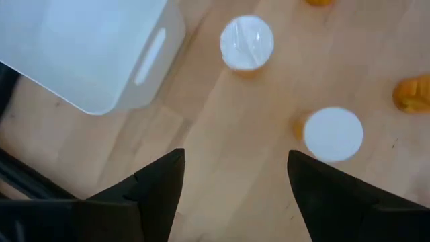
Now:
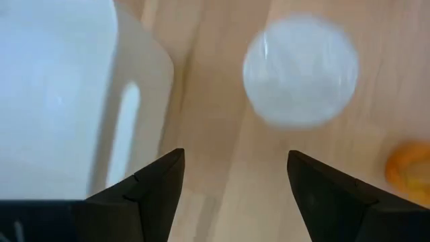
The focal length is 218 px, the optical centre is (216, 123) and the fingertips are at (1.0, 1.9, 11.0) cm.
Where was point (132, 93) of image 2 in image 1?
[162, 33]
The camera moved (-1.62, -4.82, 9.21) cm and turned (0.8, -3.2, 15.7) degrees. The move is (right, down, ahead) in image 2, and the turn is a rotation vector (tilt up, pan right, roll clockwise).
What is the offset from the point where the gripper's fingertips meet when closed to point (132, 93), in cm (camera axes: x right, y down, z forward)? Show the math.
Same point in image 1: (162, 33)
Lens distortion: small
Without the rotation = (162, 33) rotated by (-0.8, 3.2, -15.7) degrees = (153, 54)
Disparity in y = 54 - 93 = -39 px
Pixels from centre = 54 - 123 = -69 px
Depth = (focal length * move down - pixels from centre * move ahead) / disparity = (218 * (-4.82) - (-69) * 9.21) / (-39) = (-1050.76 - (-635.49)) / (-39) = -415.27 / (-39) = 10.6 cm
Right of the camera = (x - centre x) * depth / focal length = (132 - 216) * 10.6 / 218 = -4.1 cm
Down from the camera = (y - centre y) * depth / focal length = (93 - 123) * 10.6 / 218 = -1.5 cm
From the fingertips = (right, down, depth) - fingertips = (-4.1, -1.5, 10.6) - (1.0, 1.9, 11.0) = (-5.1, -3.4, -0.4) cm
Between the fingers? no
